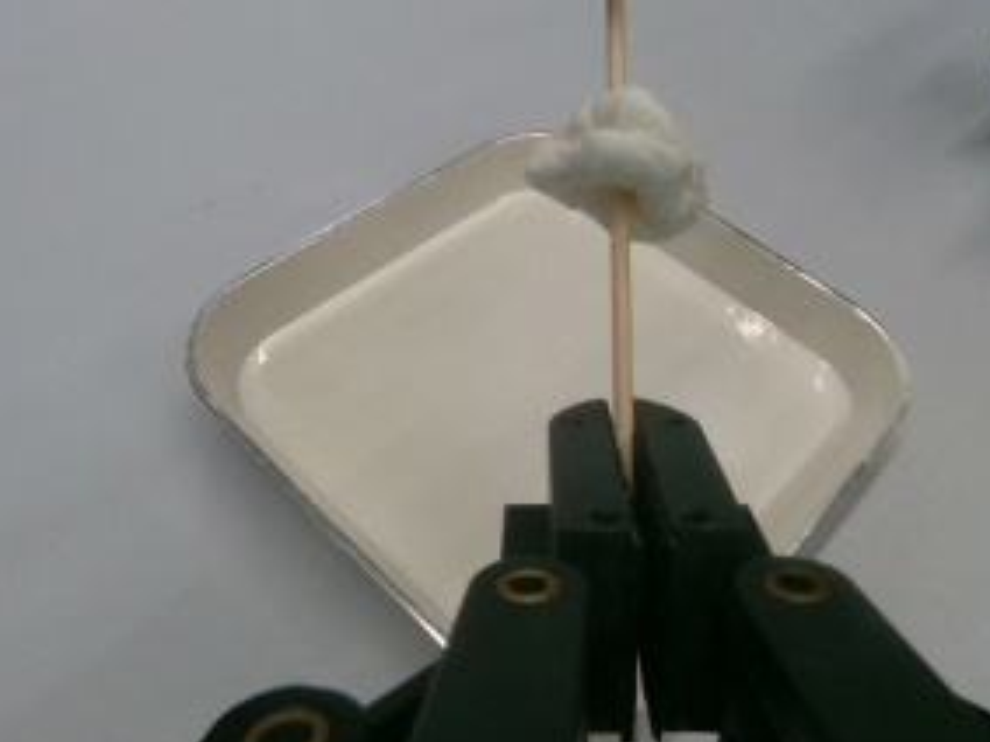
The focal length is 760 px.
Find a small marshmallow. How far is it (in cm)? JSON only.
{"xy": [617, 148], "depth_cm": 11.8}
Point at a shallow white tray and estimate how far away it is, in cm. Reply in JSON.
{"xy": [393, 355], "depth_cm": 21.3}
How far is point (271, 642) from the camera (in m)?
0.17
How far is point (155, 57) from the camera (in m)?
0.29
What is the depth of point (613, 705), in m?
0.08
